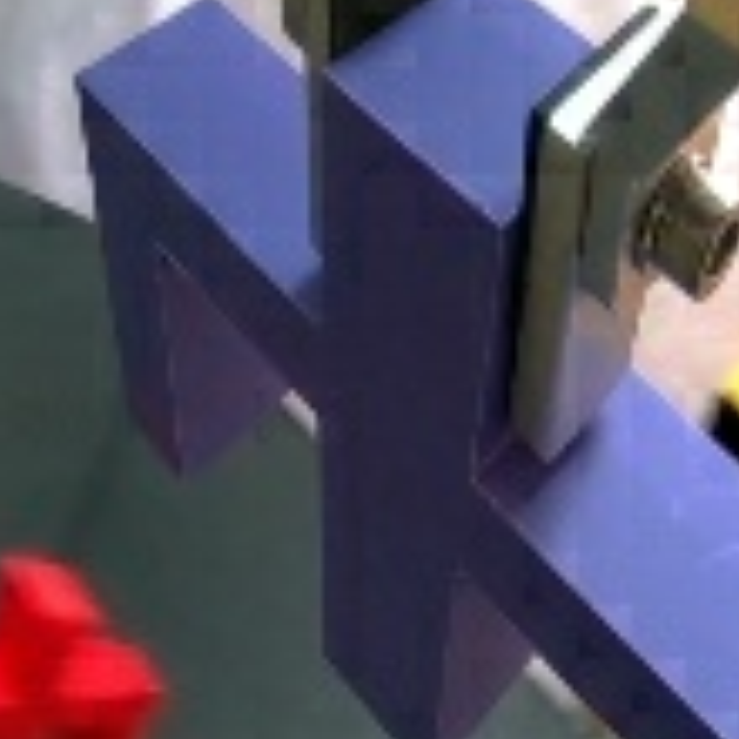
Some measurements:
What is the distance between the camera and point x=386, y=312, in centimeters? 14.1 centimeters
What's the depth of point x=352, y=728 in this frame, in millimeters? 557 millimeters
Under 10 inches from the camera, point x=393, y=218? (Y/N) Y
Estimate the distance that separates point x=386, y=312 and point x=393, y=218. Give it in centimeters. 1.2 centimeters
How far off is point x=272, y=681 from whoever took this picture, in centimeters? 57.3 centimeters
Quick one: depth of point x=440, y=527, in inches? 6.0 inches
